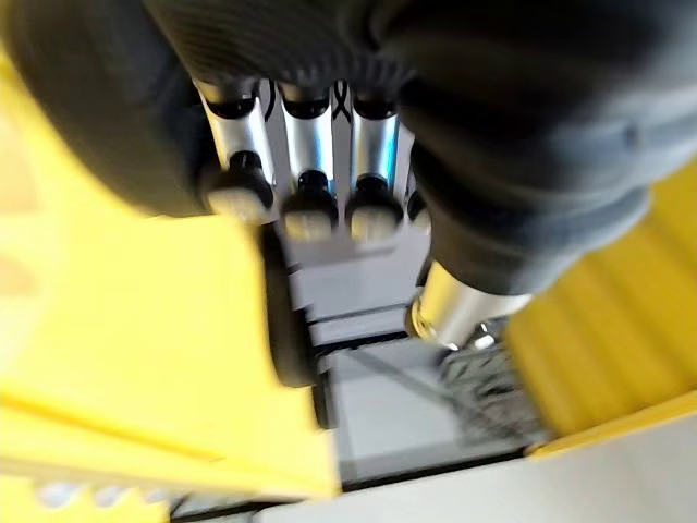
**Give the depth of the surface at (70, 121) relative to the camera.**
10.1 cm, roughly.

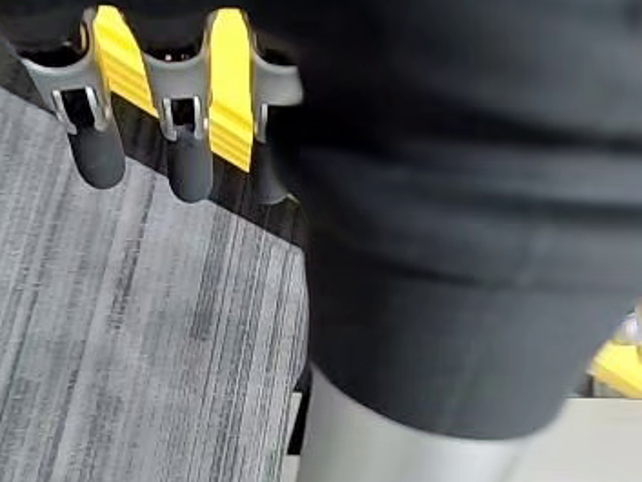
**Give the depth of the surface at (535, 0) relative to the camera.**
5.2 cm, roughly.

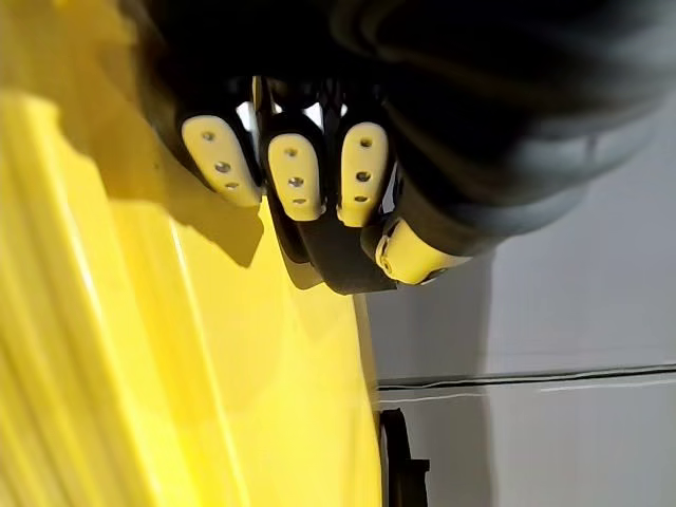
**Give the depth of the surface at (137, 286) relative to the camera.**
7.9 cm, roughly.

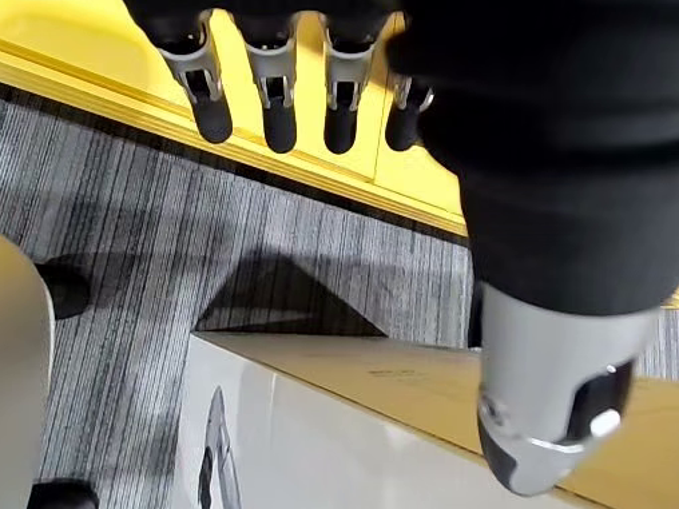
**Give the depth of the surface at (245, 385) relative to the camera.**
34.5 cm, roughly.

